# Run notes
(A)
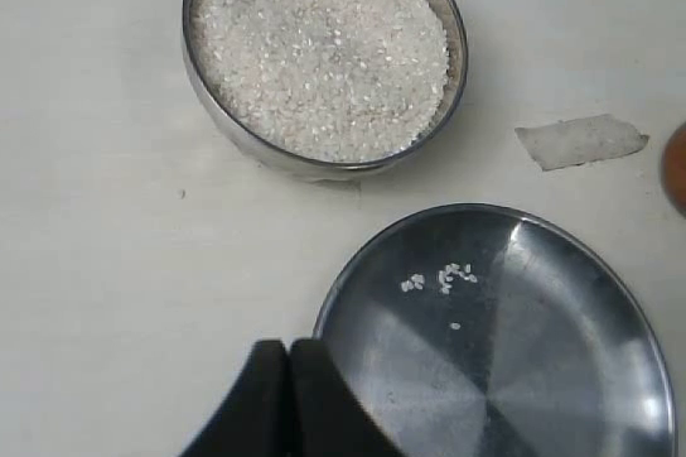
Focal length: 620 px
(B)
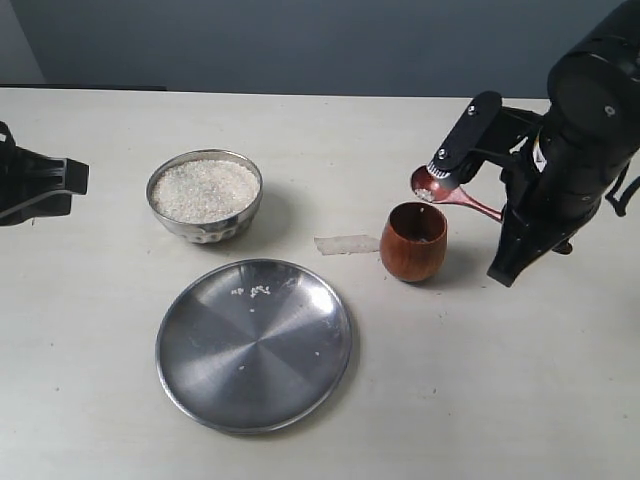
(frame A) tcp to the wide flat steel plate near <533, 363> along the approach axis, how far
18.5 cm from the fingertips.
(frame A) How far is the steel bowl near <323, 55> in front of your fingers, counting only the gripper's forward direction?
20.2 cm or so.
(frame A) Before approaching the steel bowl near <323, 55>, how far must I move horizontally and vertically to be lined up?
That's 1.9 cm right and 4.3 cm up.
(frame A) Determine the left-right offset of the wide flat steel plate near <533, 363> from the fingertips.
Maybe 13.3 cm right.
